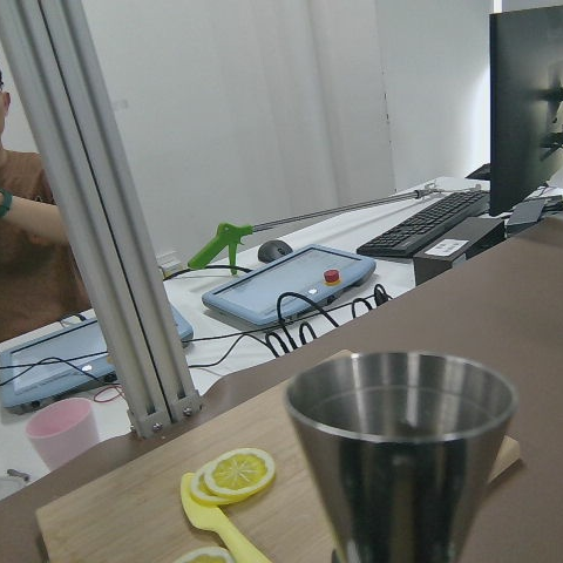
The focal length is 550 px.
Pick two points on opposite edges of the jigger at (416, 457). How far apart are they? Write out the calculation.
Physical size ≈ 4.9 cm
Opposite edges: (305, 457), (494, 457)
Size in pixels = 494 - 305 = 189 px
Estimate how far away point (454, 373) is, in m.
0.172
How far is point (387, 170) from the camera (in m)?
2.429
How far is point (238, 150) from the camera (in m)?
2.671
